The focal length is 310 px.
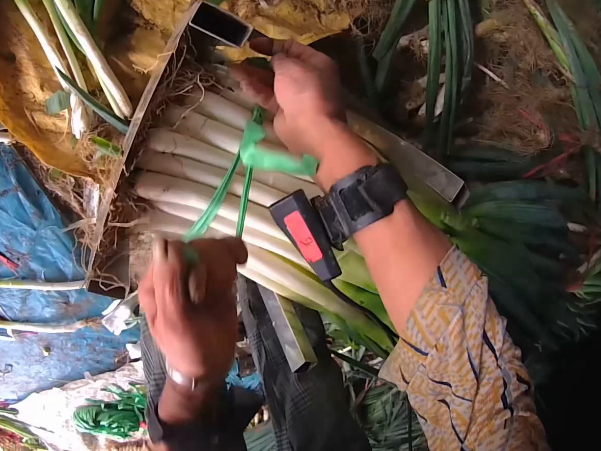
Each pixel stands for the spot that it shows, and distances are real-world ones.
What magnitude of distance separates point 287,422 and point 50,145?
2.116 ft

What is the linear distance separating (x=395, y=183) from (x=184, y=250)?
0.470ft

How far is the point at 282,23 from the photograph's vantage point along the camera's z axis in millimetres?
489

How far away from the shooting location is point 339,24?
52.3 cm

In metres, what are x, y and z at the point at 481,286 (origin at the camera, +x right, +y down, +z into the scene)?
(0.118, 0.035, 0.173)

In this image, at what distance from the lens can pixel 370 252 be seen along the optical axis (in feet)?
0.70

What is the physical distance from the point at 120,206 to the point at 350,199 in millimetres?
172

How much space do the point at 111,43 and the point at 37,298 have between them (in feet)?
2.04

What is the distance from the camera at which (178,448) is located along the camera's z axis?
0.631 feet

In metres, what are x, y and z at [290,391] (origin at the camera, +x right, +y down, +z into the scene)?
(-0.005, 0.265, 0.457)

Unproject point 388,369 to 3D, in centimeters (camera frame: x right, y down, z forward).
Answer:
(6.8, 9.9, 20.2)

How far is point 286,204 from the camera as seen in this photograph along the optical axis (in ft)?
0.74

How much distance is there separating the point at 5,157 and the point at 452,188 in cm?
69.2

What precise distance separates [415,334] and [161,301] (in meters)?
0.16

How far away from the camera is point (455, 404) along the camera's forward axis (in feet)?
0.50

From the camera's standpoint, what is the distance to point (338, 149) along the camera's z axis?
211 mm

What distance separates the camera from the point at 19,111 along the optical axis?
35.6cm

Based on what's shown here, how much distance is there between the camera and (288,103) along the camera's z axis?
22.1 centimetres
